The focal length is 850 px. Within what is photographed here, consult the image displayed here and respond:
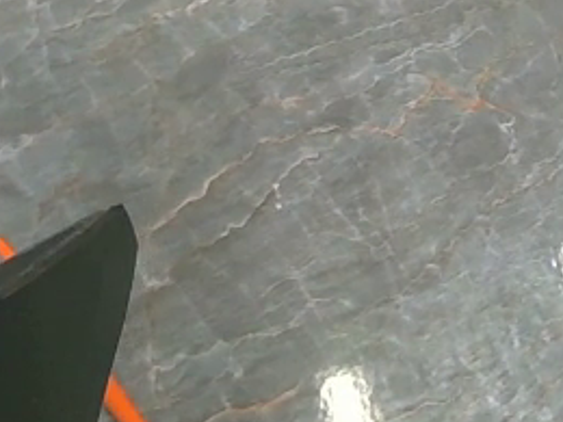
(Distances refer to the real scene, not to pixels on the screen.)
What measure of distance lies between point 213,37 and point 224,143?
0.052 m

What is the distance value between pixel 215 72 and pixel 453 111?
0.401ft

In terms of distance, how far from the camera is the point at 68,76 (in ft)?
1.257

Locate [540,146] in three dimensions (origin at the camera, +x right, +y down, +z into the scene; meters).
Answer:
(0.136, -0.034, 0.435)

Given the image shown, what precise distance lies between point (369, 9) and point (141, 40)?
0.115 metres

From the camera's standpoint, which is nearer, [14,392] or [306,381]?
[14,392]

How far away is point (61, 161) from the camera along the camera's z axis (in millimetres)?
376

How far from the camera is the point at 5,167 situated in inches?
14.55

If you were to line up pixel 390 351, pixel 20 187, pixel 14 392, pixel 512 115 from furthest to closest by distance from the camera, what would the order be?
pixel 512 115, pixel 390 351, pixel 20 187, pixel 14 392

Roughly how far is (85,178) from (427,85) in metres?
0.172

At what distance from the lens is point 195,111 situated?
0.394m

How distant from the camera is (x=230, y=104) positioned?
398 mm

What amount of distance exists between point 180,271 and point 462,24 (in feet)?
0.639

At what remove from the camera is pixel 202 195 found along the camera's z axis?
1.272 feet

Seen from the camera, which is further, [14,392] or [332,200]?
[332,200]

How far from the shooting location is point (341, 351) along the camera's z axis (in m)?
0.389

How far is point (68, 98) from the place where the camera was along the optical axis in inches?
15.01

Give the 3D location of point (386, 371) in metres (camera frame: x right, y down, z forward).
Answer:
(0.048, 0.072, 0.393)

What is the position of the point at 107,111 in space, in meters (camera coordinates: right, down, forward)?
(-0.076, -0.045, 0.384)

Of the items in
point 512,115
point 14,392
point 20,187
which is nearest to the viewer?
point 14,392

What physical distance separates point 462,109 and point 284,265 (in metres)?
0.124

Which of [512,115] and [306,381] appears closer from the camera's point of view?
[306,381]

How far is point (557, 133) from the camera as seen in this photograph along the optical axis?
0.439 m
